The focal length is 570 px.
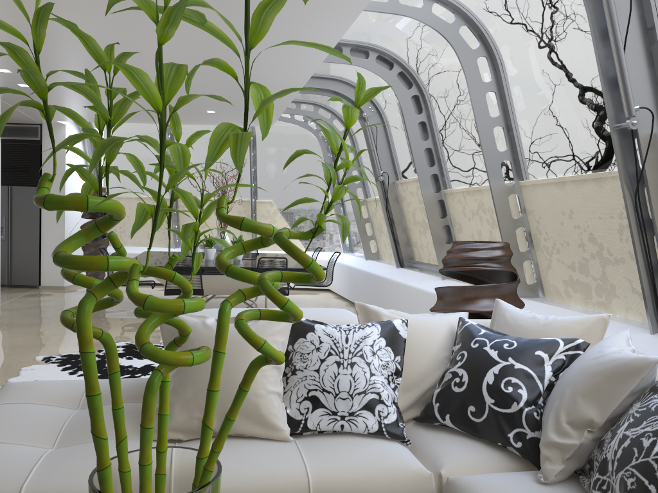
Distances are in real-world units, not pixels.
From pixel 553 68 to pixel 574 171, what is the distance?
30.0 inches

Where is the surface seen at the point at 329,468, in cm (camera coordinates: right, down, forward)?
(0, 79, 202)

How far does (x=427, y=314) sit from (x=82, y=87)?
2265 mm

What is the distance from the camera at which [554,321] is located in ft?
8.42

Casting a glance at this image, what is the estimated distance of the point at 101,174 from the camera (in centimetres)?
100

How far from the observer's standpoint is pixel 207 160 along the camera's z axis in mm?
1025

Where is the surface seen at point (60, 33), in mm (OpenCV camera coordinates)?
(-2323, -1845, 4935)

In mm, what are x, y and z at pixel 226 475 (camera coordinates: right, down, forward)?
(-348, 780, 1935)

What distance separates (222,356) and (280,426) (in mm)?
1383

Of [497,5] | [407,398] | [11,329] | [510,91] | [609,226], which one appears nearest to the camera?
[407,398]

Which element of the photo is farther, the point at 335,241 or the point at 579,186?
the point at 335,241

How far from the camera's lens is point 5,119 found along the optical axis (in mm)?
723

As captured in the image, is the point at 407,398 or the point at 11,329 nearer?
the point at 407,398

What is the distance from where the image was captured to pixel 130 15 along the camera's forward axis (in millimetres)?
4441

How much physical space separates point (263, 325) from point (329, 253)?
8797 mm

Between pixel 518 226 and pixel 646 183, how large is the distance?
64.4 inches

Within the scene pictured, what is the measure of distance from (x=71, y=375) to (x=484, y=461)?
3.75 metres

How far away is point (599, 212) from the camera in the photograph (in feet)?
13.1

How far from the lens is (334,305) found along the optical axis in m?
9.11

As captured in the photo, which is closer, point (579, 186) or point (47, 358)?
point (579, 186)

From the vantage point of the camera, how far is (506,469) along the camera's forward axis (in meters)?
2.11

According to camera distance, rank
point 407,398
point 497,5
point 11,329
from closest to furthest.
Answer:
point 407,398 < point 497,5 < point 11,329

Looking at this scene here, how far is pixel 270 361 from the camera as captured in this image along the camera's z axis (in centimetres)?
83
